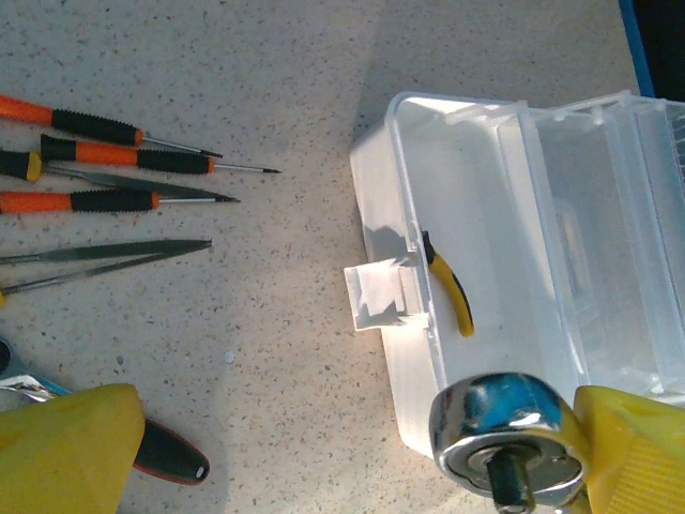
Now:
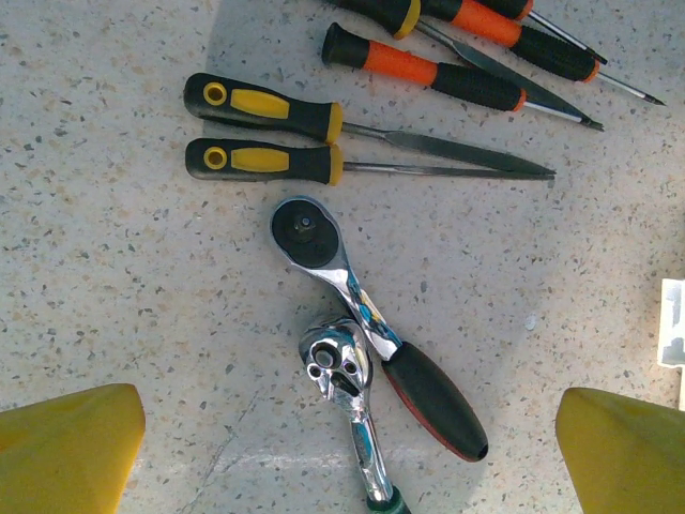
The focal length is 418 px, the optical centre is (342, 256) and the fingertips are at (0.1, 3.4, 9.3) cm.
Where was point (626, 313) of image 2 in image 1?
[310, 323]
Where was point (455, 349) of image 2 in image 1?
[166, 399]
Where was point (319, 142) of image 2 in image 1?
out of view
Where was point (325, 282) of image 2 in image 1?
[6, 390]
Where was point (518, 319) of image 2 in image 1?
[217, 358]
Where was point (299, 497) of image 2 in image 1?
out of view
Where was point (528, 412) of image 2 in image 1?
[252, 426]
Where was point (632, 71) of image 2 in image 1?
[251, 155]
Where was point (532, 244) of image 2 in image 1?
[210, 298]
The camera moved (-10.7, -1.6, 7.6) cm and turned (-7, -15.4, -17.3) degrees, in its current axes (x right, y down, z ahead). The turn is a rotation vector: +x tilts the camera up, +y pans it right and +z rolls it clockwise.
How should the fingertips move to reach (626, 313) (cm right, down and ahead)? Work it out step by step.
In image 1: (310, 323)
Lens distortion: small
Without the rotation = (310, 323) rotated by (7, 15.4, 17.3) degrees = (411, 277)
Parallax in x = 411 − 626 = -215 px
Pixels from centre = 411 − 342 = 69 px
Depth = (focal length × move right − pixels from centre × move ahead) / parallax = (418 × (-10.7) − 69 × 7.6) / (-215) = (-4472.6 − 524.4) / (-215) = -4997 / (-215) = 23.2 cm
Right of the camera ≈ 16.0 cm
Down from the camera ≈ 3.2 cm
From the fingertips = (right, down, depth) − fingertips = (16.0, 3.2, 23.2) − (0.1, 3.4, 9.3) = (15.9, -0.2, 13.9) cm
Is that point where the fingertips would close? no
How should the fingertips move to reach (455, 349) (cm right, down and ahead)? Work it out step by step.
In image 1: (166, 399)
Lens distortion: small
Without the rotation = (166, 399) rotated by (7, 15.4, 17.3) degrees = (266, 299)
Parallax in x = 266 − 455 = -189 px
Pixels from centre = 266 − 342 = -76 px
Depth = (focal length × move right − pixels from centre × move ahead) / parallax = (418 × (-10.7) − (-76) × 7.6) / (-189) = (-4472.6 − (-577.6)) / (-189) = -3895 / (-189) = 20.6 cm
Right of the camera = (x − centre x) × depth / focal length = (455 − 342) × 20.6 / 418 = 5.6 cm
Down from the camera = (y − centre y) × depth / focal length = (349 − 256) × 20.6 / 418 = 4.6 cm
From the fingertips = (right, down, depth) − fingertips = (5.6, 4.6, 20.6) − (0.1, 3.4, 9.3) = (5.5, 1.2, 11.3) cm
Is that point where the fingertips would close? no
